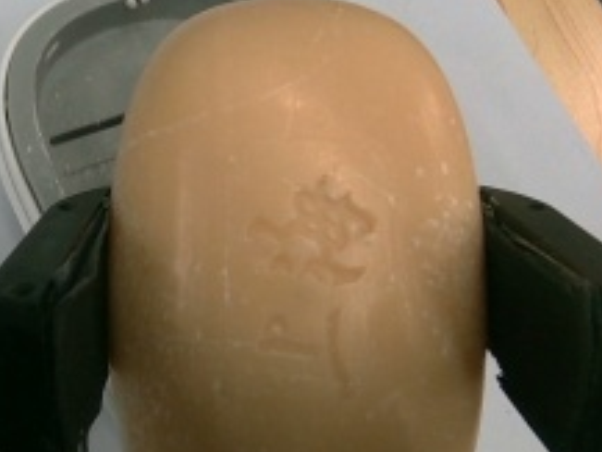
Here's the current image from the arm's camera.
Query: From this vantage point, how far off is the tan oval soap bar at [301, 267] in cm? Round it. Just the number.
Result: 8
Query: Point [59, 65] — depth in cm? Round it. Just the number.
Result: 14
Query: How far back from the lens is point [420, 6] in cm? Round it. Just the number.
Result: 22
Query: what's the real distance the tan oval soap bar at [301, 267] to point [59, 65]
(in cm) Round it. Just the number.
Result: 9
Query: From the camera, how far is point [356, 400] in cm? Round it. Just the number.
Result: 8
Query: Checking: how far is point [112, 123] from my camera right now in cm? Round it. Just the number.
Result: 14
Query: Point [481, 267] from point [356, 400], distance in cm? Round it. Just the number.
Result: 3
